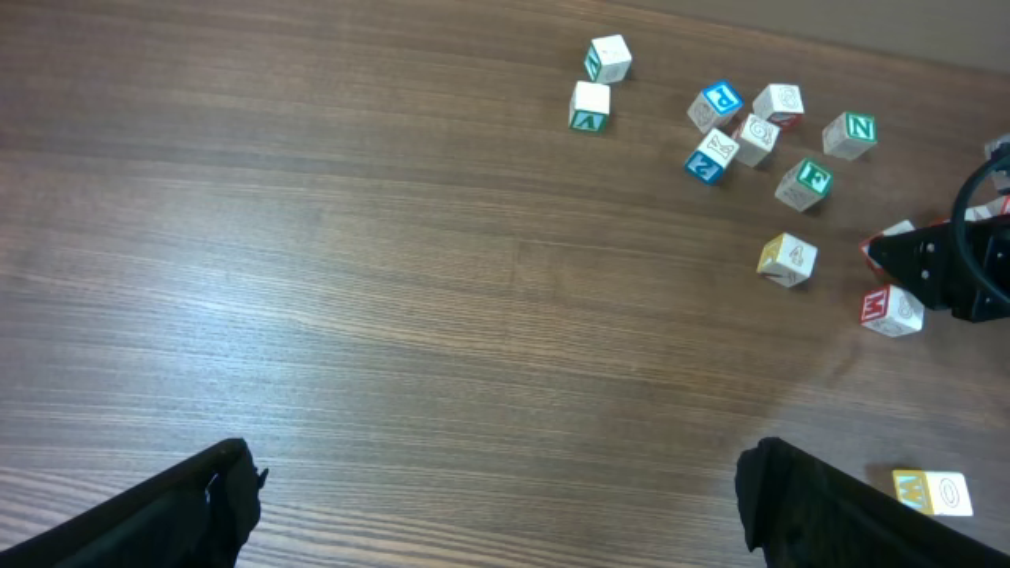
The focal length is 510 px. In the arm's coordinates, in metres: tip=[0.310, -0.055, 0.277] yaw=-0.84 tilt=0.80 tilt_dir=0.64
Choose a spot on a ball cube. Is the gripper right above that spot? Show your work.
Ball cube: at (706, 164)
Going straight down, the gripper lands at: (462, 467)
Error right in the image ≈ 0.204 m
Error up in the image ≈ 0.254 m
Image right, in the arm's axes = (cos(yaw), sin(yaw)) = (cos(-0.84), sin(-0.84)) = (0.667, -0.745)
Image up, in the arm's axes = (-sin(yaw), cos(yaw)) = (0.745, 0.667)
Move = error right × image right + error up × image up = 0.204 × (0.667, -0.745) + 0.254 × (0.745, 0.667) = (0.325, 0.017) m
Goal = tip + move = (0.310, -0.055) + (0.325, 0.017) = (0.635, -0.038) m
Distance to move = √(0.325² + 0.017²) = 0.325 m
Lined up (within 0.02 m)? 0.325 ≥ 0.02, so no
